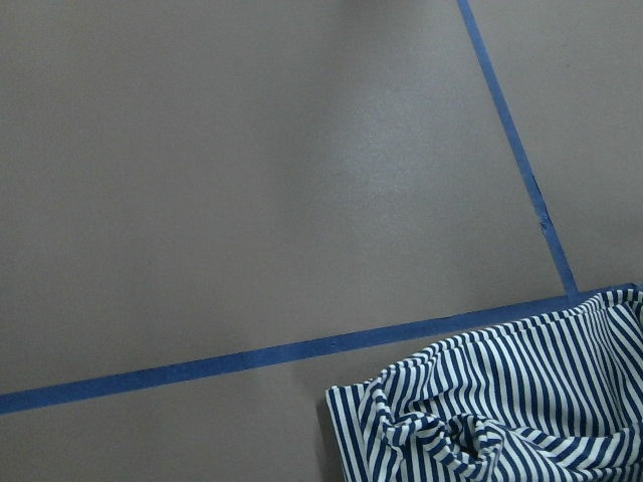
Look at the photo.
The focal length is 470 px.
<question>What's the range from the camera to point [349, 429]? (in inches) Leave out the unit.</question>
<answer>10.1</answer>
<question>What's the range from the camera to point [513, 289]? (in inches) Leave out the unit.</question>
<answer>12.0</answer>
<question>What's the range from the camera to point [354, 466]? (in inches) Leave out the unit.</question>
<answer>9.9</answer>
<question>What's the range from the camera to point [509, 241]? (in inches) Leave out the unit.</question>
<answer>12.4</answer>
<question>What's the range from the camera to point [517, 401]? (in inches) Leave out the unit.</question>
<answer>10.9</answer>
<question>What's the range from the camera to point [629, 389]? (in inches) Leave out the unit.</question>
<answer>11.3</answer>
